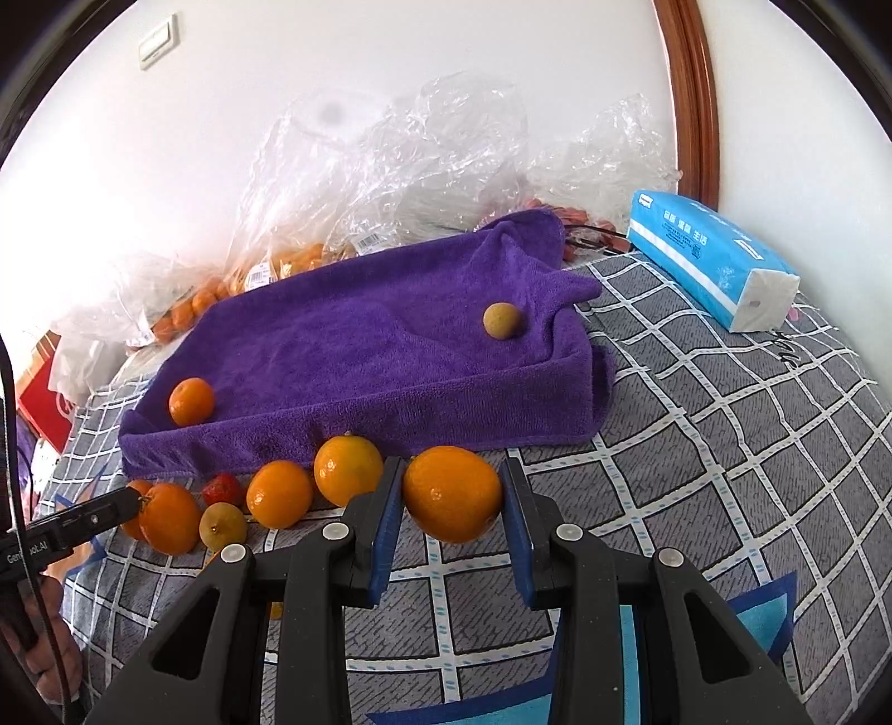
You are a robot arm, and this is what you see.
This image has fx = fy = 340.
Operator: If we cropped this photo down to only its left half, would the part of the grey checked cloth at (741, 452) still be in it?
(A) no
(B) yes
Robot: A
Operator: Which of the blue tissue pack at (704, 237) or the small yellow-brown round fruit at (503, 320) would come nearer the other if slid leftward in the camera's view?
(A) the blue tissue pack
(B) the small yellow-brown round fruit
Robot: A
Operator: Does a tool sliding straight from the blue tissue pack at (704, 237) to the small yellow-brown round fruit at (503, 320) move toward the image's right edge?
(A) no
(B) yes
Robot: A
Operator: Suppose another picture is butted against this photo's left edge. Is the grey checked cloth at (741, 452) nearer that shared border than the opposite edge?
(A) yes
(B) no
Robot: B
